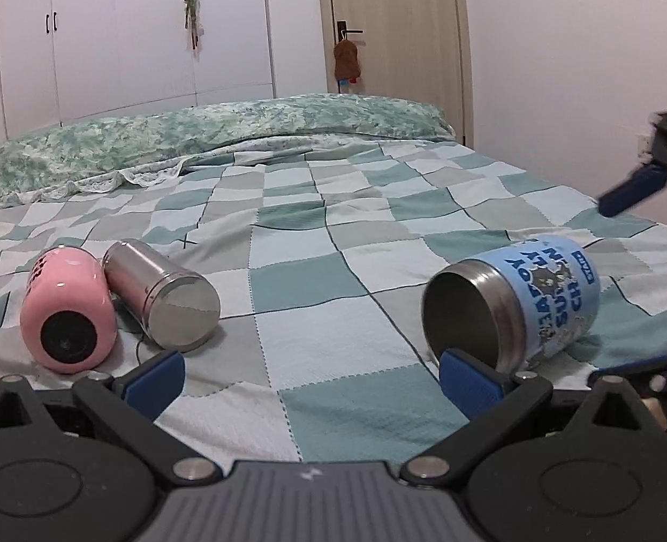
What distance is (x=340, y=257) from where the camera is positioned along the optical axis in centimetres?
43.3

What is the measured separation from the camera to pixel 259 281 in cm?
39.2

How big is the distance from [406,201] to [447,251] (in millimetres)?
200

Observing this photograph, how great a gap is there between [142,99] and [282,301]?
209.5 cm

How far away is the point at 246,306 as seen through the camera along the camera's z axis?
1.138 feet

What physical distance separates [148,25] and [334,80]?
1.116 meters

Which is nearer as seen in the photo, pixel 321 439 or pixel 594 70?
pixel 321 439

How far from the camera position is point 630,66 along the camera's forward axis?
1.093 metres

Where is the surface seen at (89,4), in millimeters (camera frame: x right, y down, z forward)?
(-1370, -1505, 1576)

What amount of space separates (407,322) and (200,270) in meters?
0.241

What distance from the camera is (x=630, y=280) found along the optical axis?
11.45 inches

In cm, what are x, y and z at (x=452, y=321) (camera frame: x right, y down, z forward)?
(7.4, 3.1, 24.0)

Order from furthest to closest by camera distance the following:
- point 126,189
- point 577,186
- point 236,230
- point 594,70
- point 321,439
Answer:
point 577,186
point 594,70
point 126,189
point 236,230
point 321,439

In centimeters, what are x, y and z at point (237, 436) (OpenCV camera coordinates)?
(-5.1, 9.0, 20.0)

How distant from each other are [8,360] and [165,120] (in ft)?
3.256

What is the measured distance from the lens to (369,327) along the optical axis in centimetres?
30.7

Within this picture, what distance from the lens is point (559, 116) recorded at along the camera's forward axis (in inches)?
63.77

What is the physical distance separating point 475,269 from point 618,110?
1.629 m

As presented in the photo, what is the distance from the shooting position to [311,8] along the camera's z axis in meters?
1.888

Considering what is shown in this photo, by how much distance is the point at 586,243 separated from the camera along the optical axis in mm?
388

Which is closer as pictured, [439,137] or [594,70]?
[439,137]

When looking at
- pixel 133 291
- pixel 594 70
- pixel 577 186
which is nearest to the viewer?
pixel 133 291

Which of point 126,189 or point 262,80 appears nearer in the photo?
point 126,189
